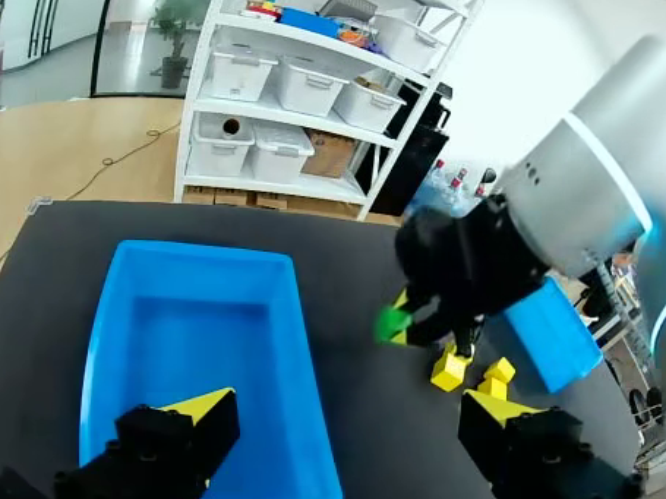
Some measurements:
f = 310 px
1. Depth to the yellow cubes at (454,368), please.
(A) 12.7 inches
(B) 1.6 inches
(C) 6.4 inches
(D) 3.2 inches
A
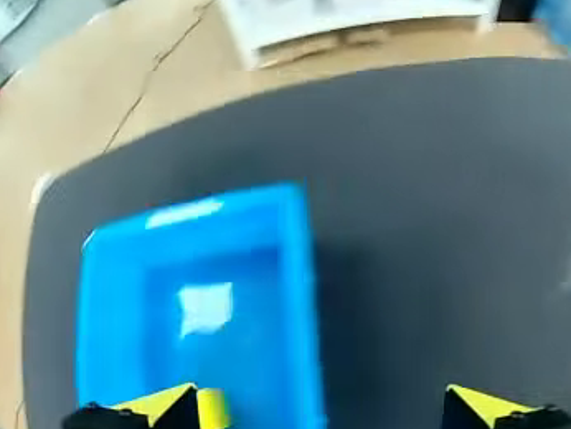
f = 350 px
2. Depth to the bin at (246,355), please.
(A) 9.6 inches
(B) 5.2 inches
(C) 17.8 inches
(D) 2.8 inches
A
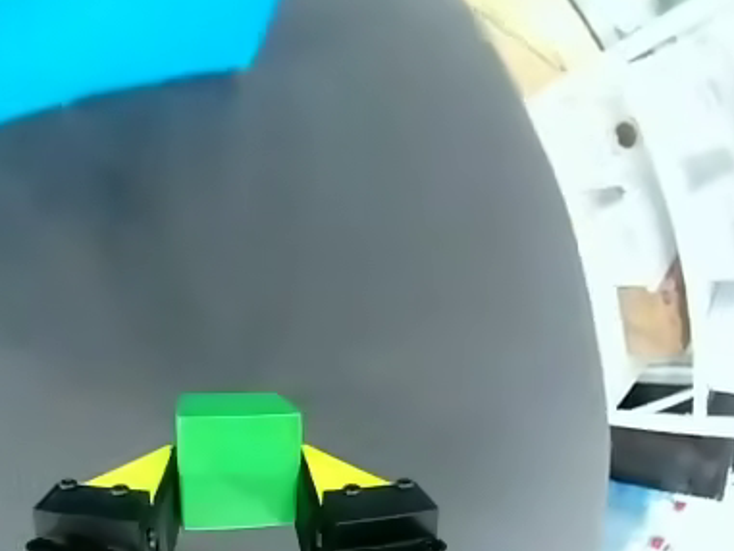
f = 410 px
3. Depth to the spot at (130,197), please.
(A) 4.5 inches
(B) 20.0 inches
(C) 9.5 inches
A
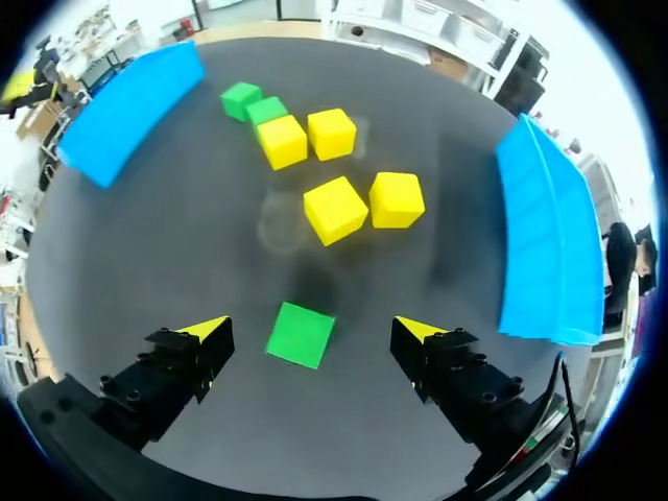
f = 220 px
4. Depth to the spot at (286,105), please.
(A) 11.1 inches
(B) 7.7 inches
B
